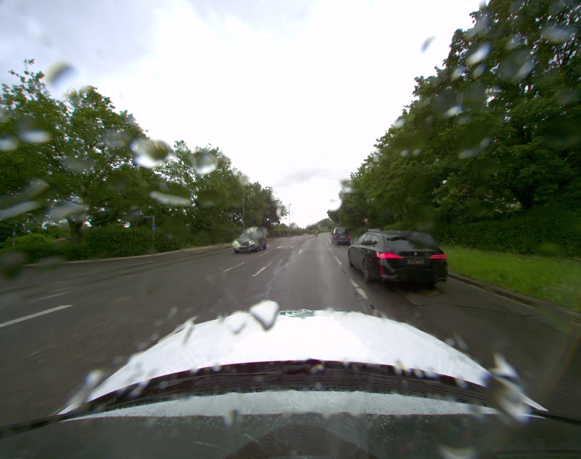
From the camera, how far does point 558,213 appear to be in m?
8.49

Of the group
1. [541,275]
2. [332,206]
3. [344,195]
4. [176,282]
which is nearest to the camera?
[541,275]

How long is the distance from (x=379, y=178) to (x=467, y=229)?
867 cm

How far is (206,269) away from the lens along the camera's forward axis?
9.10 metres

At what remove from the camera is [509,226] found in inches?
407

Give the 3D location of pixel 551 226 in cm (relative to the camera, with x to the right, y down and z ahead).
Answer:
(1017, -5, 859)

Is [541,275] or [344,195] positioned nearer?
[541,275]

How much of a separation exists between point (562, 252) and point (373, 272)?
9044 mm

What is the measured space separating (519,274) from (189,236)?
86.0 ft

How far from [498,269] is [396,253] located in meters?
3.32

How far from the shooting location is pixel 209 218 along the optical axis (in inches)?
1031

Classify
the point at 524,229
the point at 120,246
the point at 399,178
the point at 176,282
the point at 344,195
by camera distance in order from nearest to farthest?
the point at 176,282 → the point at 524,229 → the point at 399,178 → the point at 120,246 → the point at 344,195

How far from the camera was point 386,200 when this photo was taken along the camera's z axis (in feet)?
56.0

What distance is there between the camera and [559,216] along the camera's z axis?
835 centimetres

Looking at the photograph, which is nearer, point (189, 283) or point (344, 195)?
point (189, 283)

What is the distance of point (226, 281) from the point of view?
672cm

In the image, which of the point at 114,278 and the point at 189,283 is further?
the point at 114,278

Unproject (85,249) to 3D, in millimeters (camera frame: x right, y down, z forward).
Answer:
(-17328, 1712, 17989)

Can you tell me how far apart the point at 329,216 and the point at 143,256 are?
6169 cm

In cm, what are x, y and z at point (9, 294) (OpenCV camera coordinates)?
(-828, 189, 632)

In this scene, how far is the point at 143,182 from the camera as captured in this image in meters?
17.9

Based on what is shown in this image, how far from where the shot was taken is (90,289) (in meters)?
6.27

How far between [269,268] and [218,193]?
19139 mm
